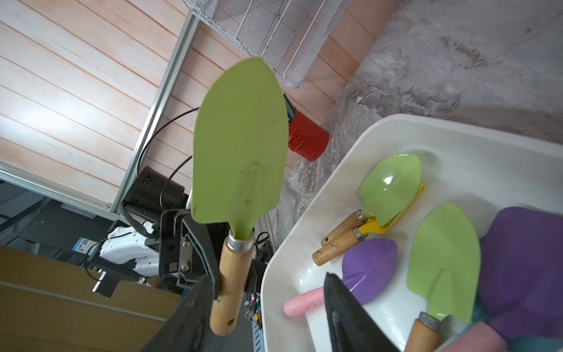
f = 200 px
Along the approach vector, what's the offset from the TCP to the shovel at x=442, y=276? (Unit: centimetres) 6.8cm more.
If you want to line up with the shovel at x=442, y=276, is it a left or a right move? Hmm, right.
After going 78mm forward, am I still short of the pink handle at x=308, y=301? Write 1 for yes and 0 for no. 1
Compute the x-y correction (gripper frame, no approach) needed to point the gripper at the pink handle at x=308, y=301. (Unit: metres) Move the gripper 0.057m right and 0.215m down.
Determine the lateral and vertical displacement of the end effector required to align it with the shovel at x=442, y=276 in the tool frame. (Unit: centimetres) You'd move 16.8cm right and 8.1cm down.
